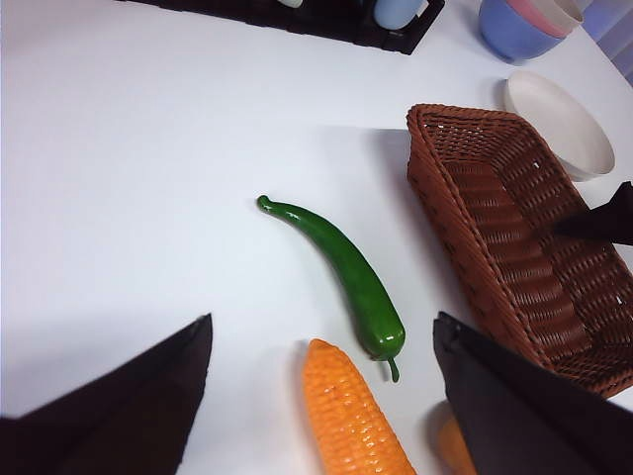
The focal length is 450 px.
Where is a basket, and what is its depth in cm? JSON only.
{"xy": [548, 294], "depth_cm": 44.9}
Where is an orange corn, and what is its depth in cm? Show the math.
Location: (359, 444)
Opposite edges: (314, 433), (374, 401)
Size in the image = √((374 - 314)² + (433 - 401)²) = 68 px
True size ≈ 4.0 cm
Distance from the camera = focal length · true size / size in the image = 450 · 4.0 / 68 = 26.5 cm
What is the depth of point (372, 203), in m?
0.442
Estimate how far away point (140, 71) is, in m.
0.404
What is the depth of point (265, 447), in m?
0.286
